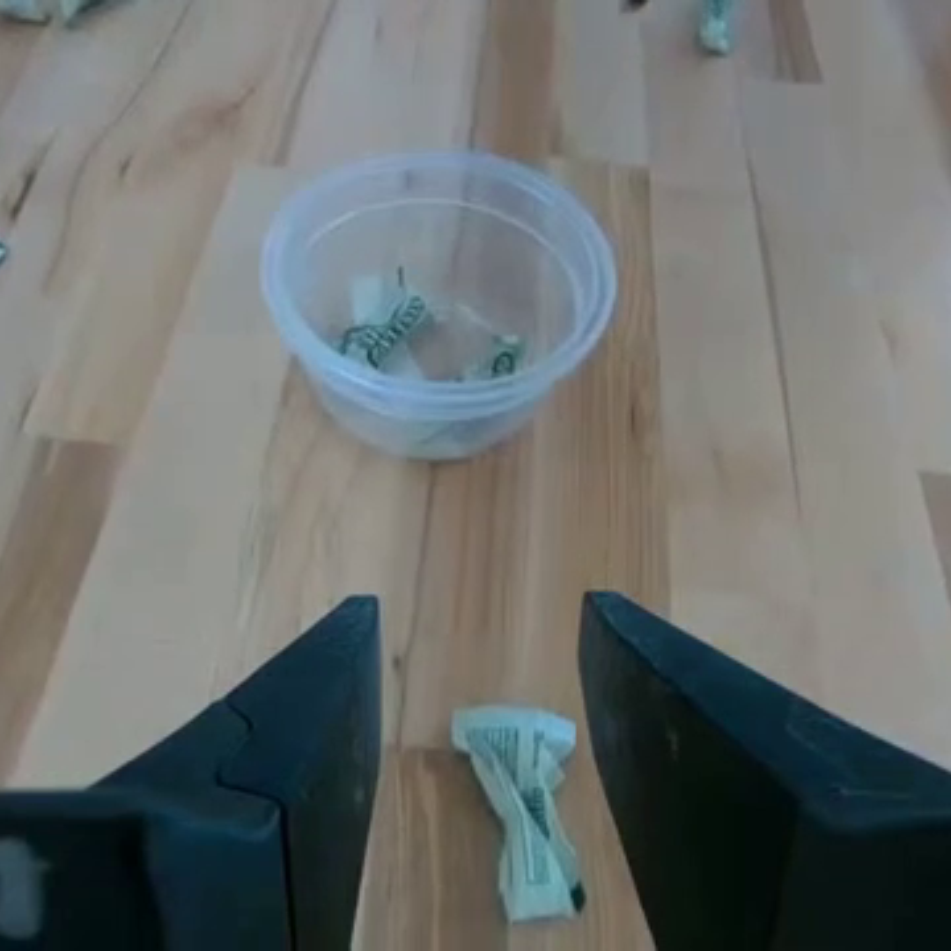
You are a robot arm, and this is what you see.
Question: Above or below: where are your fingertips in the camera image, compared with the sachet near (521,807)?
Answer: Above

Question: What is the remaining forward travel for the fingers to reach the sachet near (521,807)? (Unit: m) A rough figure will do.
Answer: 0.08 m

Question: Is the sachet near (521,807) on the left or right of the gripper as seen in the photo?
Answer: Right

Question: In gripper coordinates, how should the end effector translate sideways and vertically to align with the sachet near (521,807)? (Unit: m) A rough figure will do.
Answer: Right 0.02 m, down 0.10 m

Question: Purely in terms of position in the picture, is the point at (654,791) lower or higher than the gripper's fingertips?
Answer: Lower

